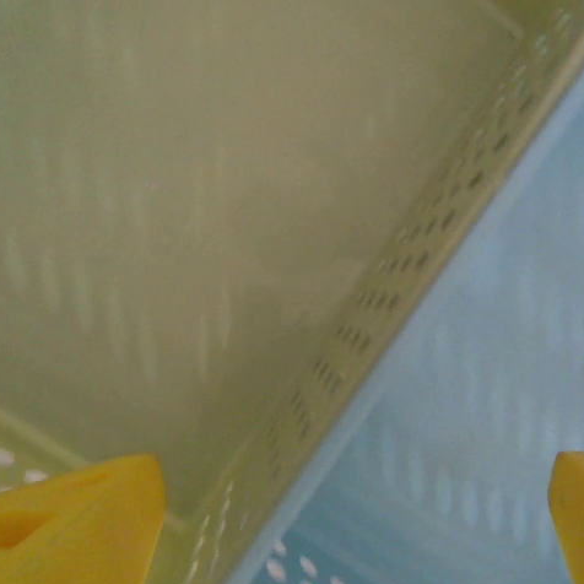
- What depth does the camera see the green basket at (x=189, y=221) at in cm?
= 20.1
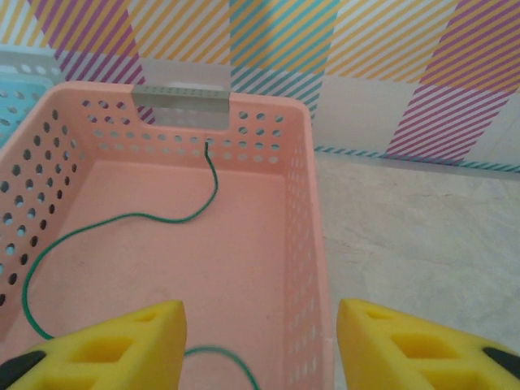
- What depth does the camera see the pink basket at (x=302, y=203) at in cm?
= 22.0
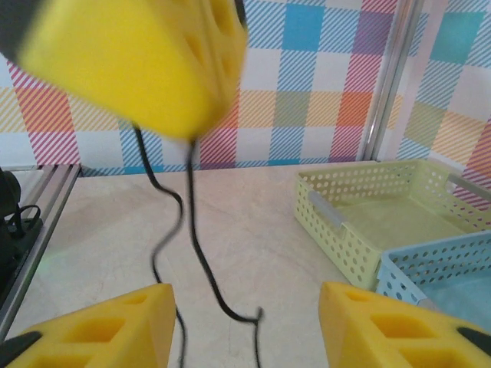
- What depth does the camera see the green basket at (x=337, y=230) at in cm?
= 39.3
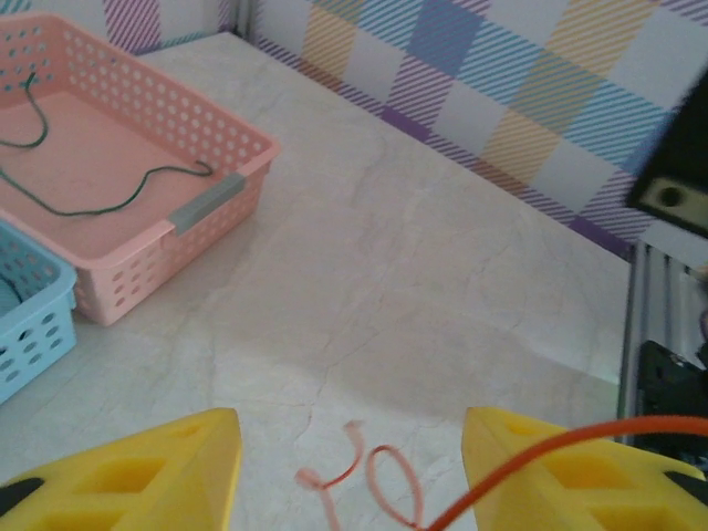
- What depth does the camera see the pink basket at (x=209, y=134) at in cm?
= 42.8
